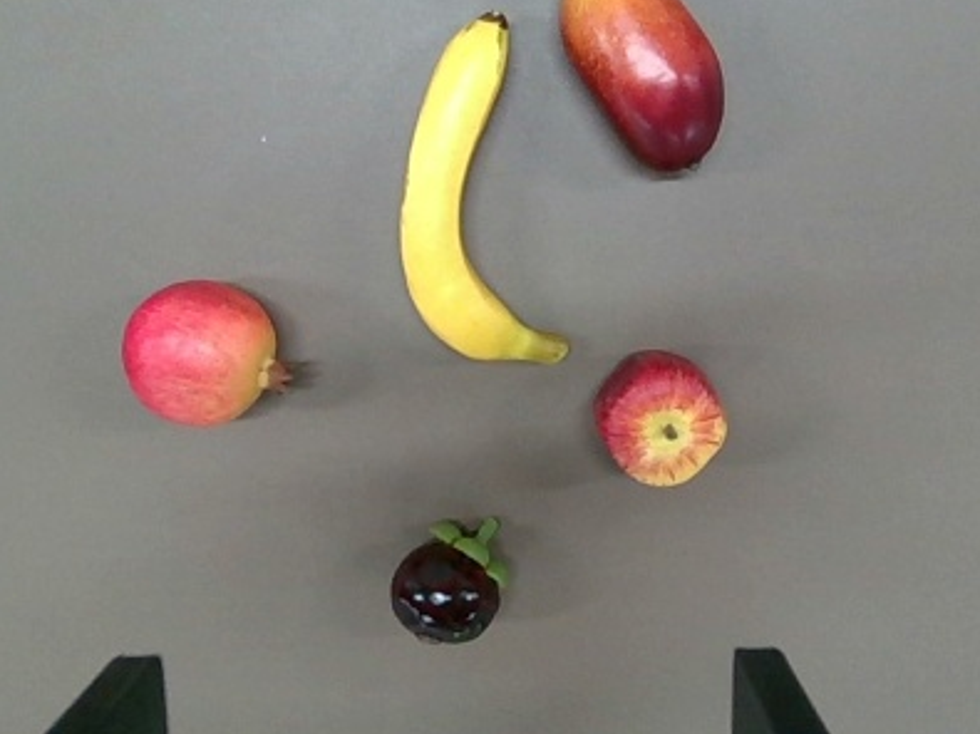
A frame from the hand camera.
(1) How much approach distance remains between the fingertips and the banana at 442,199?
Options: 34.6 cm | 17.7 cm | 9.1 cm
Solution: 34.6 cm
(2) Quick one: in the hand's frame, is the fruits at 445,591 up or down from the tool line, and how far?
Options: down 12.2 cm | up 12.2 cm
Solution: down 12.2 cm
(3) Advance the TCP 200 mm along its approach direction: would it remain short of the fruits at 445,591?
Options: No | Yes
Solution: Yes
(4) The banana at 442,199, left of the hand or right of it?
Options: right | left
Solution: left
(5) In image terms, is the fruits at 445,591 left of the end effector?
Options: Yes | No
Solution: Yes
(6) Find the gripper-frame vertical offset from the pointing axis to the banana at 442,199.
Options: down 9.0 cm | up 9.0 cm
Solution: up 9.0 cm
